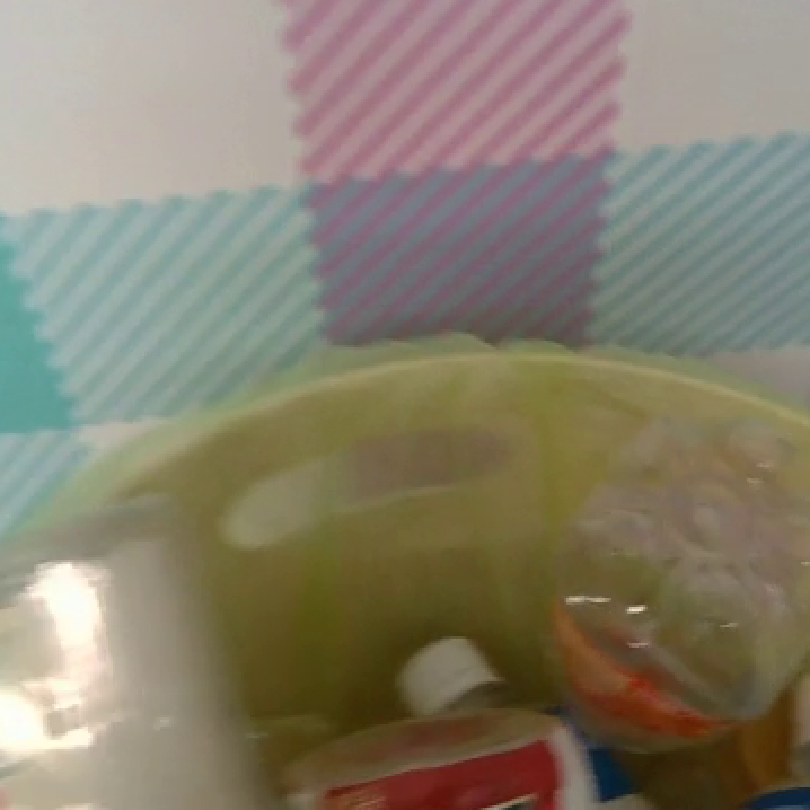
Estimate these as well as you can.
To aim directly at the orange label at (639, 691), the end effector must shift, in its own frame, down.
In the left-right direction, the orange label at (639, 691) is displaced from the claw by 7 centimeters to the right.
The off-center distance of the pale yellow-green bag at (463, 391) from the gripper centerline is 2 centimeters to the right.
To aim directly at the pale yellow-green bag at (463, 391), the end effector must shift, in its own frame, down.
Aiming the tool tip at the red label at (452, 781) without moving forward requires 1 centimeter to the right and 10 centimeters down.
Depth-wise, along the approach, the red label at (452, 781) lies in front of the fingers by 5 centimeters.
